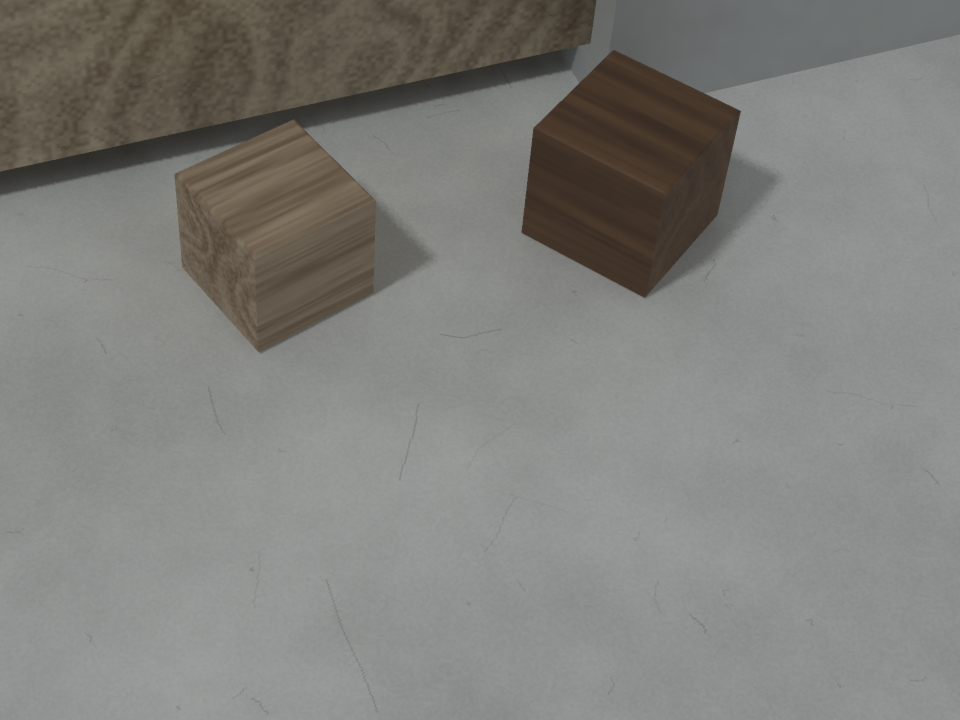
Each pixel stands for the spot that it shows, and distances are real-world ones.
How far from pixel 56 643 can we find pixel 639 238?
0.482ft

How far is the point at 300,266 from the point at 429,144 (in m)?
0.069

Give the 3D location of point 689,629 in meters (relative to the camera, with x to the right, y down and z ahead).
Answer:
(0.040, 0.051, 0.354)

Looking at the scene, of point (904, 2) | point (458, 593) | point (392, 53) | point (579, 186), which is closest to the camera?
point (458, 593)

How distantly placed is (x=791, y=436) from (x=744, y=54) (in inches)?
4.33

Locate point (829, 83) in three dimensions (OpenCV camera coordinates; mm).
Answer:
(86, -68, 460)

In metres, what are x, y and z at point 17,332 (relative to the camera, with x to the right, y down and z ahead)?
(-0.097, -0.006, 0.391)

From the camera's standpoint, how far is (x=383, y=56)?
427 millimetres

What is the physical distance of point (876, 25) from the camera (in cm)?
46.0

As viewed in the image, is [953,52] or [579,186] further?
[953,52]

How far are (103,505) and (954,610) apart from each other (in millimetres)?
167

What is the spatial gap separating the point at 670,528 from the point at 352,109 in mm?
137

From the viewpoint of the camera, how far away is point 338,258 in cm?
38.7

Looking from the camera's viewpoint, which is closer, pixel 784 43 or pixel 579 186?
pixel 579 186

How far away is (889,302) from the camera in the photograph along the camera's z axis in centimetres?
41.3

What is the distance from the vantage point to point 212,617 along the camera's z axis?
34.9 cm

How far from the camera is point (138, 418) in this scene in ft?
1.241

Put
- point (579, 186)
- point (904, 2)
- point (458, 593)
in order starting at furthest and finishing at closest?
1. point (904, 2)
2. point (579, 186)
3. point (458, 593)

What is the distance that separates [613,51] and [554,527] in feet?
0.367

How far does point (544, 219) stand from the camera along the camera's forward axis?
0.411 metres

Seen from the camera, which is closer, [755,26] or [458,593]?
[458,593]

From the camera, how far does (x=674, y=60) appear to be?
1.448ft

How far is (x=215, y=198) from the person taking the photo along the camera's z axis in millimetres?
378
